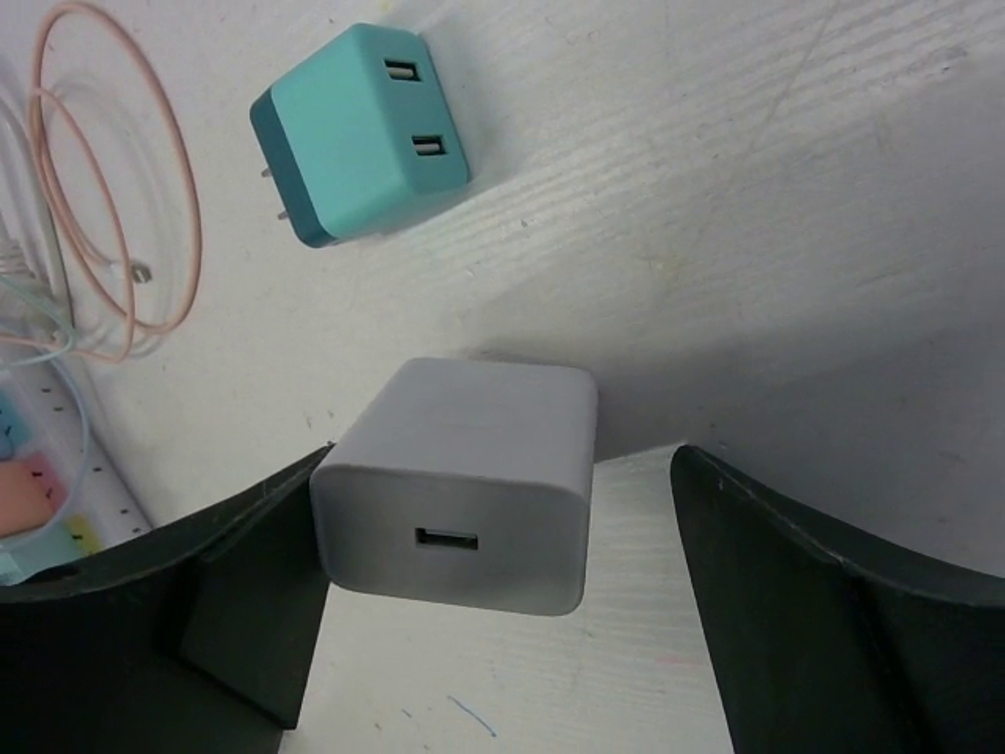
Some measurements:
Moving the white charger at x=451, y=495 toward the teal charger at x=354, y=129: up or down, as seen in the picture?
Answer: up
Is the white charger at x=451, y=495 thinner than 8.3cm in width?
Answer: yes
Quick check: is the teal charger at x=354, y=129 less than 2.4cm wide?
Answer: no
